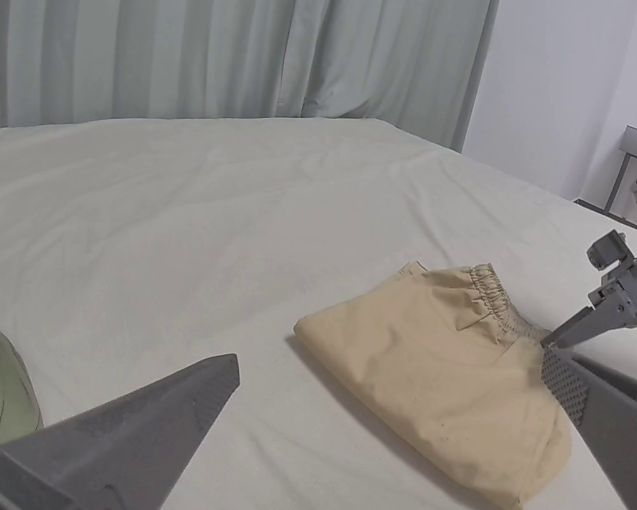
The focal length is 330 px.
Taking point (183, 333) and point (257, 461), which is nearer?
point (257, 461)

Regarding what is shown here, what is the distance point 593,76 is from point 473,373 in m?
2.146

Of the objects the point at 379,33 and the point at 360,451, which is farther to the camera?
the point at 379,33

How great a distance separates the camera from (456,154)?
1.207m

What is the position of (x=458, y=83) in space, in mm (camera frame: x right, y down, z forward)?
(852, -1064, 1716)

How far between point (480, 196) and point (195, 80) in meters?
1.028

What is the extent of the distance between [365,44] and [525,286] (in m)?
1.305

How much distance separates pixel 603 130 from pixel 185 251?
2.583 meters

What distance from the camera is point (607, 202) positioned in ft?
5.695

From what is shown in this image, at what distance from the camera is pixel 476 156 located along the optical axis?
1997 millimetres

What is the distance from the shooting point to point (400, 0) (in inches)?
47.36

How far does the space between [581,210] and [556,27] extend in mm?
1467

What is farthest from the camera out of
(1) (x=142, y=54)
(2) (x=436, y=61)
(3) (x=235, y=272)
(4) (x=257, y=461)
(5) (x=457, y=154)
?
(2) (x=436, y=61)

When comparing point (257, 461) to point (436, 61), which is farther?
point (436, 61)

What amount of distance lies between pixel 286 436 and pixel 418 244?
377mm

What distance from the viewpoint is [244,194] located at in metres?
0.624

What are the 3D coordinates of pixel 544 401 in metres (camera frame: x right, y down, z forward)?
(0.208, 0.151, 0.258)

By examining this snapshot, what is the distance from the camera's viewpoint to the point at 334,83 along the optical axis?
133.3 centimetres

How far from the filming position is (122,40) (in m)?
0.843

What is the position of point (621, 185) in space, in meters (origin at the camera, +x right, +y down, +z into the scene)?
(2.069, -0.402, 1.601)

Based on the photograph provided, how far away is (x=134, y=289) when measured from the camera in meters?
0.373

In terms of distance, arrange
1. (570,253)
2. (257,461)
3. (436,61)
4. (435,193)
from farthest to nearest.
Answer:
(436,61) > (435,193) > (570,253) > (257,461)

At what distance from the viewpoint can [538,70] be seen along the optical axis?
151.7 centimetres
